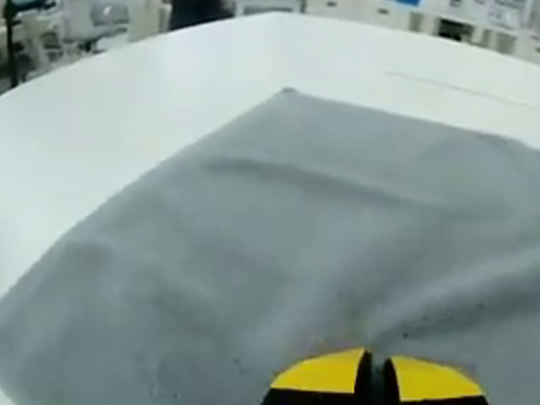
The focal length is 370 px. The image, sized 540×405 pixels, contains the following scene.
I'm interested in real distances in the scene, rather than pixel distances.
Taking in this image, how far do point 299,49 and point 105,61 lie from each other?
1.110ft

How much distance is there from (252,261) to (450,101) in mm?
358

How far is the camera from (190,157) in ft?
0.789

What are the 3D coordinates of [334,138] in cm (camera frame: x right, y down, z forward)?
(4.6, -4.7, 26.5)

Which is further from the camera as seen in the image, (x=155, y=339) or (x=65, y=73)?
(x=65, y=73)

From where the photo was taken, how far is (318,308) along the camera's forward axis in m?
0.133

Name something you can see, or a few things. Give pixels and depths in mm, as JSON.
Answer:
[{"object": "white table", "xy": [111, 113], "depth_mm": 336}, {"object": "grey towel", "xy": [372, 254], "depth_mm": 155}]

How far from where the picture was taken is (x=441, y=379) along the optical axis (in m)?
0.084

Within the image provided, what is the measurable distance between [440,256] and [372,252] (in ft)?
0.103

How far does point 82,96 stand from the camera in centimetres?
39.0

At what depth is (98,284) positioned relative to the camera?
0.476ft

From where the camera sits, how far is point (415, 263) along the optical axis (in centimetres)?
14.8

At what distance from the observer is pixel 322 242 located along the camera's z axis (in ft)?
0.540

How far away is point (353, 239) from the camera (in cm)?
16.4

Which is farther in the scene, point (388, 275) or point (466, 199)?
point (466, 199)

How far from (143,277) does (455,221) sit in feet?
0.504

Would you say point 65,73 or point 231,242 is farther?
point 65,73

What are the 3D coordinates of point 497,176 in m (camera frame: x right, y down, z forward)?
(0.153, -0.019, 0.216)
